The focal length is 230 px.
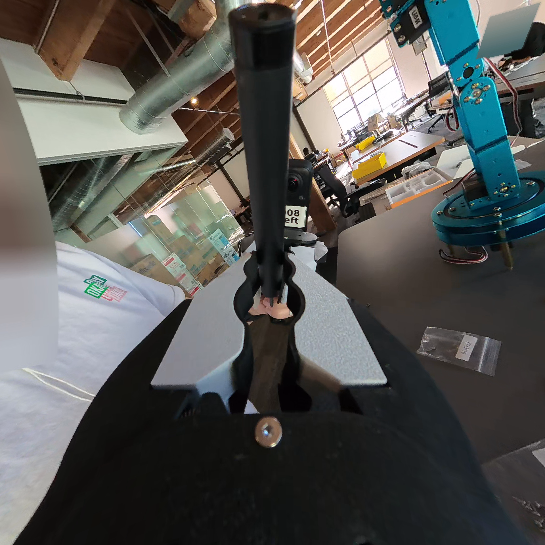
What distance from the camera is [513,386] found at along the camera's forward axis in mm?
187

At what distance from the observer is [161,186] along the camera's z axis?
3644 mm

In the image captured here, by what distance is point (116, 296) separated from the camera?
1.009 ft

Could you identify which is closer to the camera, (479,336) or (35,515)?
(35,515)

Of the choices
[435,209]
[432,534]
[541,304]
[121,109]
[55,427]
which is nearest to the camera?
[432,534]

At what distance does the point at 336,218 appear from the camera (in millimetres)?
4130

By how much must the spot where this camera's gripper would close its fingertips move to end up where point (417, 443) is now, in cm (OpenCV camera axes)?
(3.4, 5.2, -10.2)

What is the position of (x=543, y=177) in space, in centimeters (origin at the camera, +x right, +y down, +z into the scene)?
(30.5, -10.6, 25.7)

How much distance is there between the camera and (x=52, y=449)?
17.1 cm

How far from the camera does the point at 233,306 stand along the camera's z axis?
90 mm

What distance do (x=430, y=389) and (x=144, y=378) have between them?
0.261 ft

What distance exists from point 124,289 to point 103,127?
3.226m

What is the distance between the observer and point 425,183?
1.321 metres

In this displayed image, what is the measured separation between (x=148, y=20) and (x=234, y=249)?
2.891 m

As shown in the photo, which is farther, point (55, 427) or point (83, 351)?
point (83, 351)

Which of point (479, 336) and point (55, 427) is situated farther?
point (479, 336)

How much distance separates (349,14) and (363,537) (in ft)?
25.207

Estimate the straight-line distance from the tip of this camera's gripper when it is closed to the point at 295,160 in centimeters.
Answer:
15.6

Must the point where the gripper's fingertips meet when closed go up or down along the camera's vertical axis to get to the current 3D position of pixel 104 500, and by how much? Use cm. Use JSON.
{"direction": "down", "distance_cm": 5.4}

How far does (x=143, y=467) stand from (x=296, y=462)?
0.099ft

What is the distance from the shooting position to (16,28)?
200.0 cm

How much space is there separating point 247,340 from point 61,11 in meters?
3.513

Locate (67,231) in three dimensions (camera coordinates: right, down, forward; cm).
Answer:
(-393.6, -78.8, 439.4)

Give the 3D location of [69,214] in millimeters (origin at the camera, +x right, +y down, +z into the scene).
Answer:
(-3524, -1015, 3979)

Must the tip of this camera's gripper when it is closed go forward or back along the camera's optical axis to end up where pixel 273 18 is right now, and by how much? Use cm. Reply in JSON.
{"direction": "back", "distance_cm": 10.1}

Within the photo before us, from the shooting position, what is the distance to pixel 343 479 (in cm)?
4.3

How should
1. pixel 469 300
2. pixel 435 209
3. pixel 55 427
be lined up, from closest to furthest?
pixel 55 427 → pixel 469 300 → pixel 435 209
